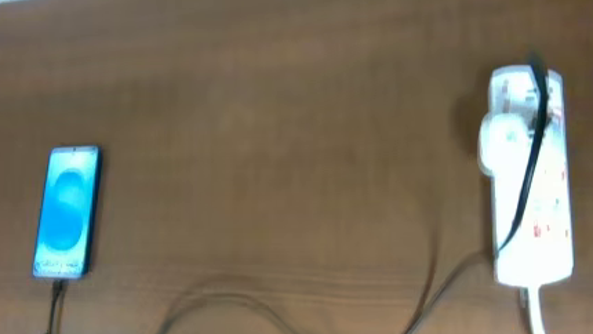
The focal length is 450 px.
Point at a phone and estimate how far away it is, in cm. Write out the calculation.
Position in the image: (75, 160)
Endpoints: (59, 278), (75, 146)
Size in the image = √((75 − 59)² + (278 − 146)²) = 133 px
True size ≈ 16.3 cm
Distance = focal length × true size / size in the image = 450 × 16.3 / 133 = 55.2 cm
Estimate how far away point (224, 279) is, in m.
0.49
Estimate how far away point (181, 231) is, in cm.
51.8
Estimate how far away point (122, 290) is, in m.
0.52
